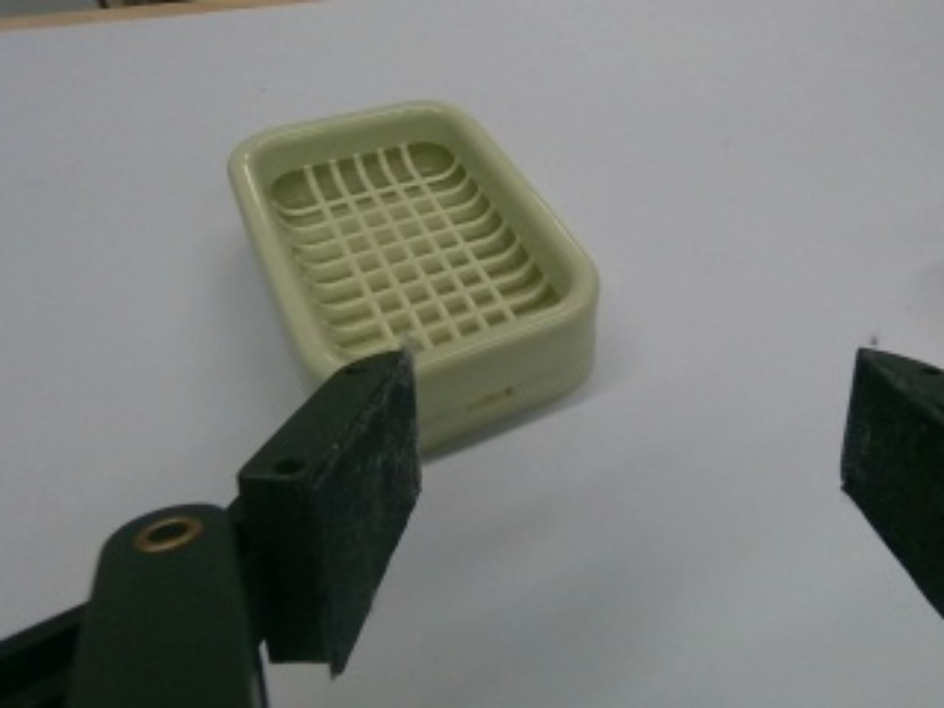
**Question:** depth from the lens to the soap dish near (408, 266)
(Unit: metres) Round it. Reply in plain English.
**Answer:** The soap dish near (408, 266) appears at a camera distance of 0.20 m.

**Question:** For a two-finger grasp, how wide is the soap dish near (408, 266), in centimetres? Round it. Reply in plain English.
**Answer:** Measured across, the soap dish near (408, 266) comes to 8 cm.

